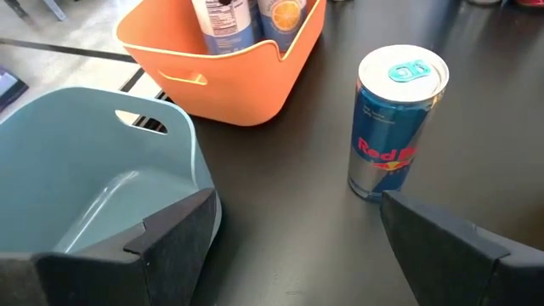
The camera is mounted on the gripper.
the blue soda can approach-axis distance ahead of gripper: 0.07 m
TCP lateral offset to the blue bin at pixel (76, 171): 0.22 m left
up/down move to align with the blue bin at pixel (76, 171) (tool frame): 0.06 m down
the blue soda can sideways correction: 0.06 m right
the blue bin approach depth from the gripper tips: 0.17 m
